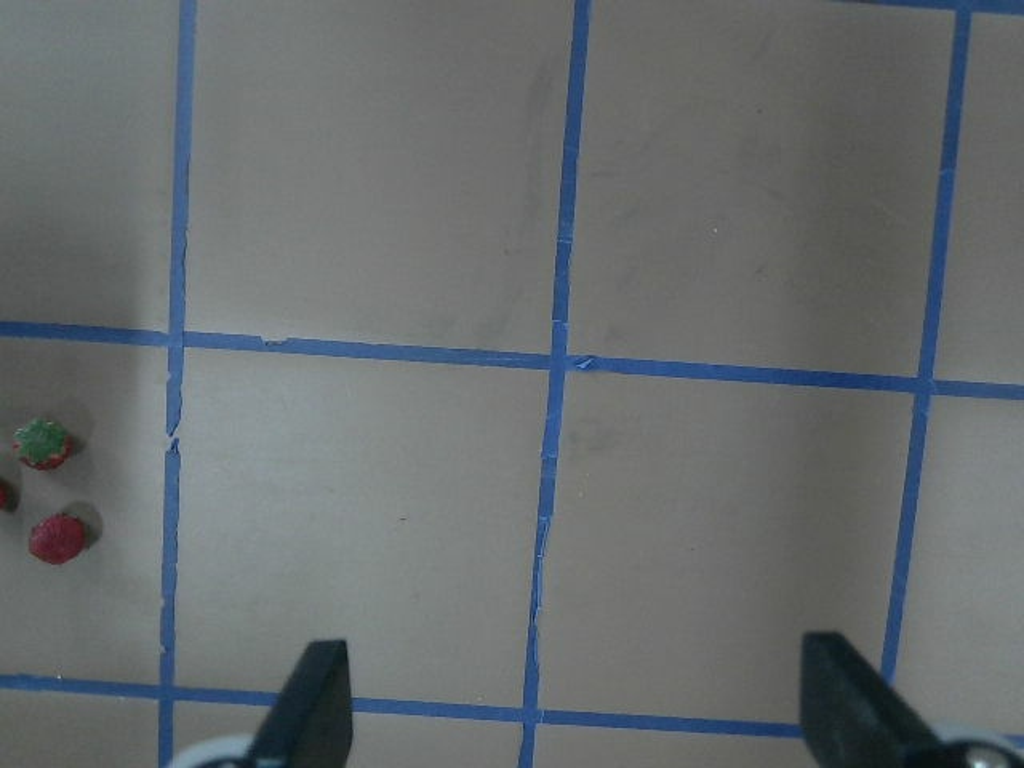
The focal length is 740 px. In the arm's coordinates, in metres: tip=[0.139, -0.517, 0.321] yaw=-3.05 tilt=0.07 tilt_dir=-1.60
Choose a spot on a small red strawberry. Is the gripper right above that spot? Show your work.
Small red strawberry: at (58, 536)
Where the gripper would land: (534, 459)
Offset right in the image ≈ -0.301 m
Offset up in the image ≈ -0.041 m
Image right, in the arm's axes = (cos(yaw), sin(yaw)) = (cos(-3.05), sin(-3.05)) = (-0.996, -0.091)
Image up, in the arm's axes = (-sin(yaw), cos(yaw)) = (0.091, -0.996)
Move = offset right · image right + offset up · image up = -0.301 · (-0.996, -0.091) + (-0.041) · (0.091, -0.996) = (0.296, 0.068) m
New position = tip + move = (0.139, -0.517) + (0.296, 0.068) = (0.435, -0.449) m
Distance to move = √(0.296² + 0.068²) = 0.304 m
Lined up (within 0.02 m)? 0.304 ≥ 0.02, so no
